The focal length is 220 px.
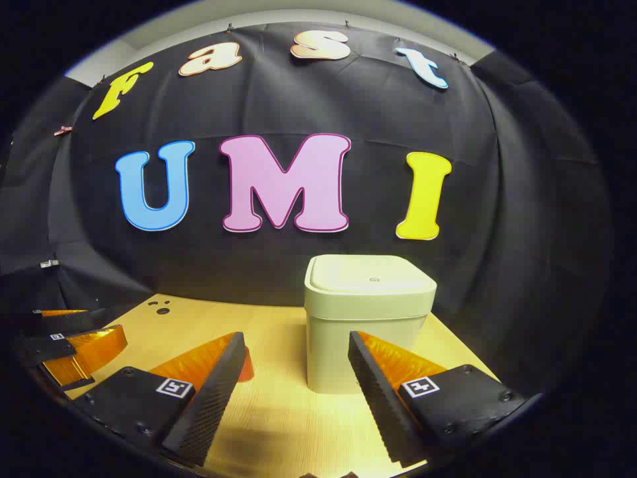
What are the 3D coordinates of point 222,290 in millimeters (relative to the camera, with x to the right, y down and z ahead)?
(-332, 204, 674)

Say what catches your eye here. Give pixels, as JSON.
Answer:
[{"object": "light wooden tabletop", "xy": [276, 411]}]

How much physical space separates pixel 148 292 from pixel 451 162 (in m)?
1.267

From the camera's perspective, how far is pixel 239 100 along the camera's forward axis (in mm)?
440

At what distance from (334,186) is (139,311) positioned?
2.796ft

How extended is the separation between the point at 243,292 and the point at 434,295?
60.8 centimetres

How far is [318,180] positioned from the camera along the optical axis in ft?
1.765

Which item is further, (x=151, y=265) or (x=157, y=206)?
(x=151, y=265)

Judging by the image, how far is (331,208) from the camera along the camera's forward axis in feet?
1.863

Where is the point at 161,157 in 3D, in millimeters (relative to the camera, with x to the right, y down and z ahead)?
(-436, -272, 446)

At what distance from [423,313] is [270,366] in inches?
14.45

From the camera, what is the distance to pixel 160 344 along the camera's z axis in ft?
1.339

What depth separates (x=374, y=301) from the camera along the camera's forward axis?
25.4 centimetres

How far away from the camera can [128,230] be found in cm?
51.3

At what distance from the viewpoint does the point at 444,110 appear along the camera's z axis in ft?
1.568

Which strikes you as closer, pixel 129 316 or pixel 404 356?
pixel 404 356

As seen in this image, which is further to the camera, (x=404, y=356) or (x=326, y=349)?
(x=326, y=349)

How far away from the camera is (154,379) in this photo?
5.2cm
